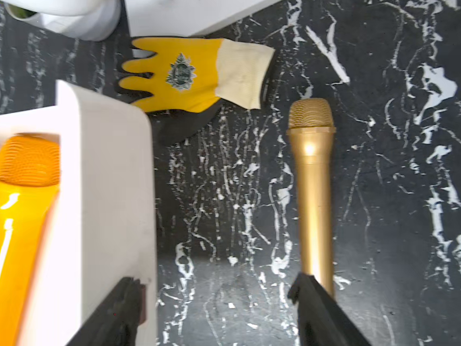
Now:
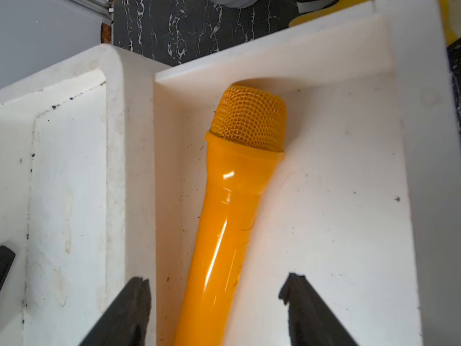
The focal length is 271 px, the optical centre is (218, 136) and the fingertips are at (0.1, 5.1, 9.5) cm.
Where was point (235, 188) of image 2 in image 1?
[13, 216]
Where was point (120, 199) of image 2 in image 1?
out of view
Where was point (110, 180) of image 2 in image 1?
out of view
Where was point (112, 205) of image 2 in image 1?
out of view
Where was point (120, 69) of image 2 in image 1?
out of view
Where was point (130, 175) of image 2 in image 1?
out of view
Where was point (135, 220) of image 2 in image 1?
out of view
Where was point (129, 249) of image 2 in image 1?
out of view
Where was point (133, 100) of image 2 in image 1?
out of view
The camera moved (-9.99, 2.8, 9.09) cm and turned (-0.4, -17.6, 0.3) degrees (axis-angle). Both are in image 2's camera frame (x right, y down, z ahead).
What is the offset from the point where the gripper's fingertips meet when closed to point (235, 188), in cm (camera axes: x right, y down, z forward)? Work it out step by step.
Match in image 1: (13, 216)
Lens distortion: small
Without the rotation = (13, 216) rotated by (0.4, 17.6, -0.3) degrees = (123, 203)
Parallax in x = 123 − 235 = -112 px
Pixels from centre = 123 − 218 = -95 px
Depth = (focal length × move right − pixels from centre × move ahead) / parallax = (271 × (-9.99) − (-95) × 9.09) / (-112) = (-2707.29 − (-863.55)) / (-112) = -1843.74 / (-112) = 16.5 cm
Right of the camera ≈ 1.0 cm
Down from the camera ≈ 3.0 cm
Offset = (right, down, depth) − fingertips = (1.0, 3.0, 16.5) − (0.1, 5.1, 9.5) = (0.9, -2.1, 7.0) cm
Between the fingers? no
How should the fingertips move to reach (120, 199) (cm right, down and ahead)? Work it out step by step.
Match in image 1: out of view, so can't triangulate
Depth by eye ≈ 13.9 cm
Right of the camera ≈ -5.0 cm
Down from the camera ≈ 3.0 cm
Offset = (right, down, depth) − fingertips = (-5.0, 3.0, 13.9) − (0.1, 5.1, 9.5) = (-5.1, -2.1, 4.4) cm
Between the fingers? no
